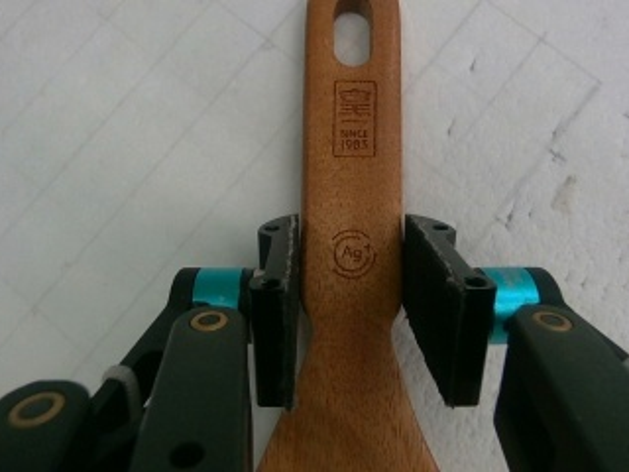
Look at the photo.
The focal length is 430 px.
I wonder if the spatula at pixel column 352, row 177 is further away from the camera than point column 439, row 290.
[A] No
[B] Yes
[B] Yes
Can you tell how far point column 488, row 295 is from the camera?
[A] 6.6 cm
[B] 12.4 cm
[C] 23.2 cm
[A] 6.6 cm
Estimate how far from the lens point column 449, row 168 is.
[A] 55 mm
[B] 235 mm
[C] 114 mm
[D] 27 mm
[C] 114 mm
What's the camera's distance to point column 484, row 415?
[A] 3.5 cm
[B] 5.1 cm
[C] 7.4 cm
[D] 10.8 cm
[D] 10.8 cm
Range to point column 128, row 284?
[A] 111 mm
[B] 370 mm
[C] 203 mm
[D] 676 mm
[A] 111 mm
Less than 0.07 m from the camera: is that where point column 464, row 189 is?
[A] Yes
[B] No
[B] No
